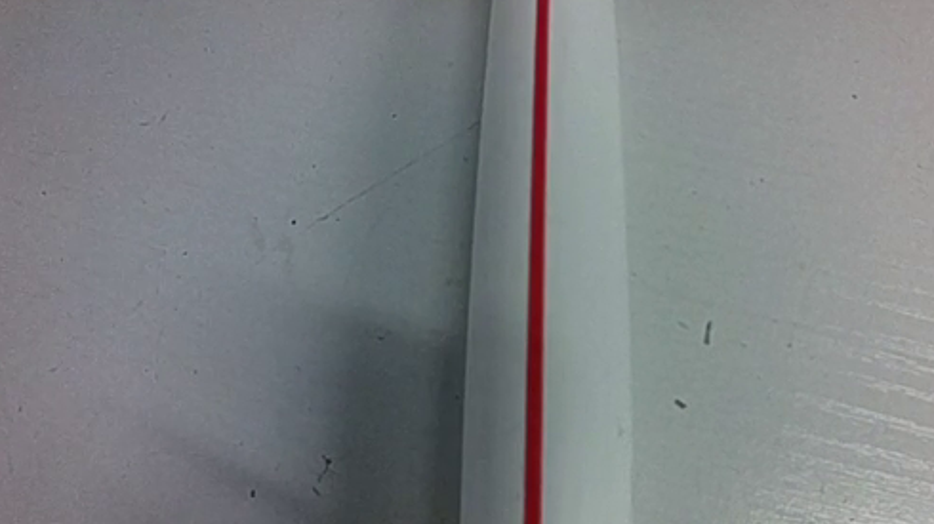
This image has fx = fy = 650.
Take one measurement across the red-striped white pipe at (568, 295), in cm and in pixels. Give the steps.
True size ≈ 2.6 cm
Edge pixels: (471, 295), (626, 295)
Size in pixels = 626 − 471 = 155 px
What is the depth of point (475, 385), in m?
0.102
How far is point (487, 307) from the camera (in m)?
0.107
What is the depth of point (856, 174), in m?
0.117
